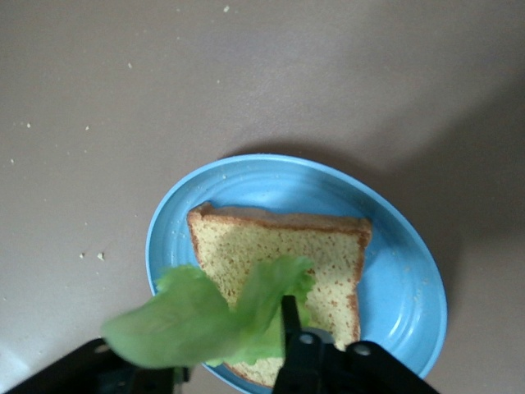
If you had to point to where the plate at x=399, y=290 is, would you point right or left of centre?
Right
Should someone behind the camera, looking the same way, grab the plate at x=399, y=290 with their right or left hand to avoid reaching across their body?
Right
